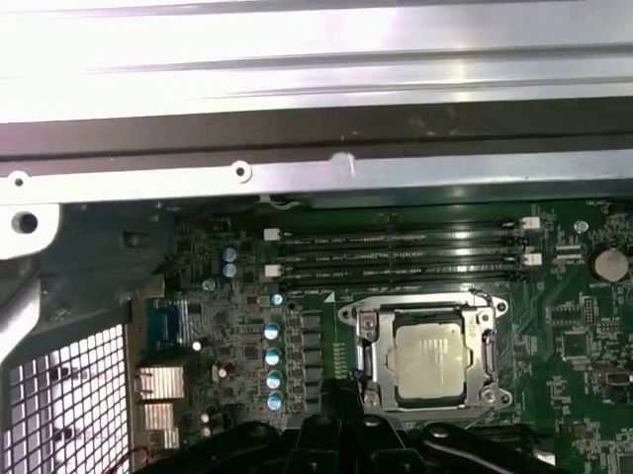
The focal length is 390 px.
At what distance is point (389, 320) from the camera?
231 millimetres

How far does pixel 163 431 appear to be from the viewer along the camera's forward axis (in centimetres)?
22.1

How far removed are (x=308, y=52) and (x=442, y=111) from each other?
20.3 cm

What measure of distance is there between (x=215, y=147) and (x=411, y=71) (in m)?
0.218

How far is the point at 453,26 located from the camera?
26.3cm

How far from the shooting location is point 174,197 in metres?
0.090

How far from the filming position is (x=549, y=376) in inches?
9.42

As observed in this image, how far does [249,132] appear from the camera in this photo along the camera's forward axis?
87mm

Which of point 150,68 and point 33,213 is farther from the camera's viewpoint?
point 150,68

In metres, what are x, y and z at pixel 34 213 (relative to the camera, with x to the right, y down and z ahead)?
(-0.065, -0.007, 0.090)

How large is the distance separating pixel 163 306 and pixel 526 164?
21.0cm

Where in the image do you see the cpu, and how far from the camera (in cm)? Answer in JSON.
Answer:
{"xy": [430, 362], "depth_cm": 23.1}

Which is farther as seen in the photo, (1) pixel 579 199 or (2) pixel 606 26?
(2) pixel 606 26

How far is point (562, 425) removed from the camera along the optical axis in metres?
0.238

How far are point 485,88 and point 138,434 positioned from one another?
300mm

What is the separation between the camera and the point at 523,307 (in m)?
0.240

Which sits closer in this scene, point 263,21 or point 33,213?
point 33,213

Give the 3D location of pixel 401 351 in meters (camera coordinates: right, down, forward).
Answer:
(0.051, 0.064, 0.231)
